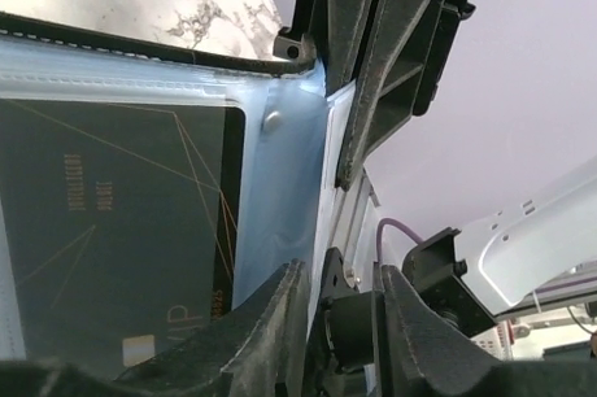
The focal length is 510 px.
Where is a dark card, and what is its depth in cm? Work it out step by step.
Location: (120, 192)
Edges: (7, 236), (235, 244)
Span in the image = √((235 - 7)² + (244 - 236)²) = 228 px
Real span ≈ 5.4 cm
Depth = focal length · real span / span in the image = 510 · 5.4 / 228 = 12.1 cm
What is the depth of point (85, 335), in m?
0.12
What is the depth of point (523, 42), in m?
0.60
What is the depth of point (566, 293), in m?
0.74
